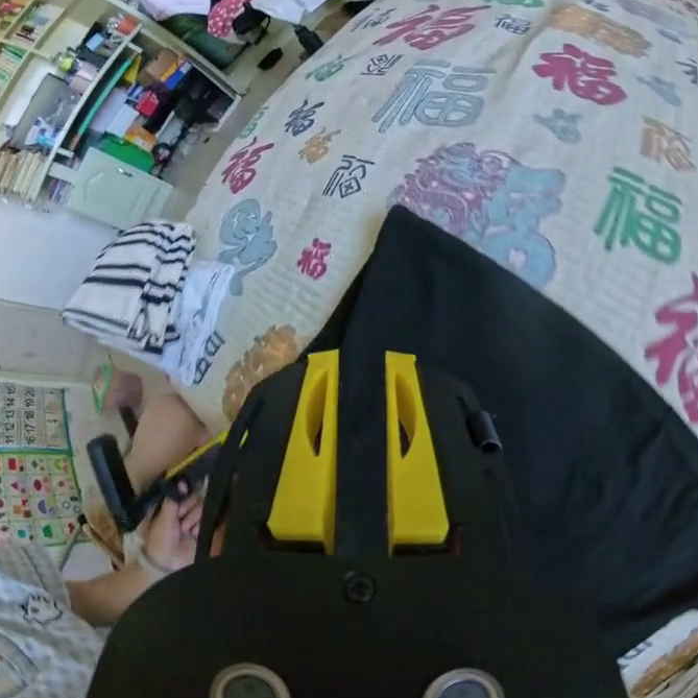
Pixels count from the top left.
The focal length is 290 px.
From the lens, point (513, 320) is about 8.2 inches away.
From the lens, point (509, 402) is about 7.9 inches away.
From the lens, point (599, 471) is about 6.2 inches away.
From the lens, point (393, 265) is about 10.4 inches away.
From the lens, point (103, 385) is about 46.6 inches away.
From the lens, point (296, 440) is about 3.1 inches away.
